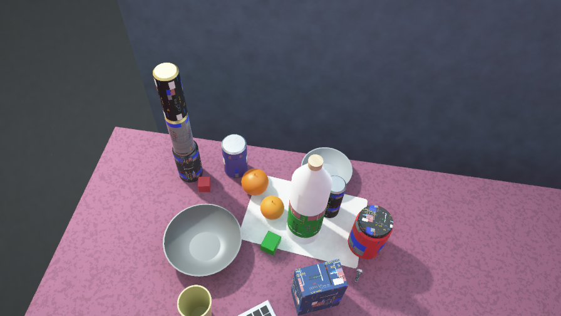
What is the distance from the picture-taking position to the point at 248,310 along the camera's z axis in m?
0.969

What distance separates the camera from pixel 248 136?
1626 millimetres

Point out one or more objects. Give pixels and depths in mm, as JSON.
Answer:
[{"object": "bowl", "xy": [202, 239], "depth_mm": 1073}, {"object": "can", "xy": [235, 155], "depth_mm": 1094}, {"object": "bottle", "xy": [308, 200], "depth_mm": 896}, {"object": "jar", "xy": [370, 231], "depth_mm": 960}]

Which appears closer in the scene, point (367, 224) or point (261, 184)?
point (367, 224)

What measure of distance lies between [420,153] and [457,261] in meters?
0.563

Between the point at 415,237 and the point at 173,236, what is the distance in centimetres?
61.8

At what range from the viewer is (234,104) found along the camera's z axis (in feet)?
4.872

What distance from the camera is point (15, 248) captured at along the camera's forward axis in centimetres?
183.7

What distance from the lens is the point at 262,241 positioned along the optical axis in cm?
104.9

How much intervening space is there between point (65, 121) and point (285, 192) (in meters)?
1.610

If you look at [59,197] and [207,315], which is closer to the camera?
[207,315]

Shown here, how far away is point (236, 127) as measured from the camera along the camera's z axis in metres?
1.589

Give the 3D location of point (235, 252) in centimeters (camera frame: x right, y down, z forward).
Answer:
(-10.9, 22.9, 102.3)

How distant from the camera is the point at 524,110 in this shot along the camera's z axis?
51.54 inches

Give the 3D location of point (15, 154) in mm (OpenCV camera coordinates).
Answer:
(-1319, -17, 2116)

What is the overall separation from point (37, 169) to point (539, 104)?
213.2 cm

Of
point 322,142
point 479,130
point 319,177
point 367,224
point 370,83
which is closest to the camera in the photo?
point 319,177

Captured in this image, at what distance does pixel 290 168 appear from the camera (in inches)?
47.70
